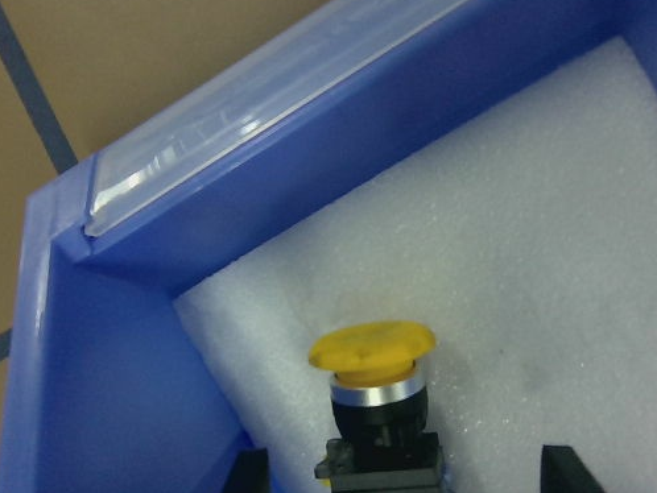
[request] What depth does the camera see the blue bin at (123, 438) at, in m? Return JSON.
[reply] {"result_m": 0.153}
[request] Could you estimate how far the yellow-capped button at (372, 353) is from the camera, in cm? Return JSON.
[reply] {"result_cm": 17.8}
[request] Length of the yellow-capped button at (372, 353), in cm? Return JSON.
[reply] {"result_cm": 3.8}
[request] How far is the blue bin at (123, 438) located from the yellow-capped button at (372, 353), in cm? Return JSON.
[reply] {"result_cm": 7.0}
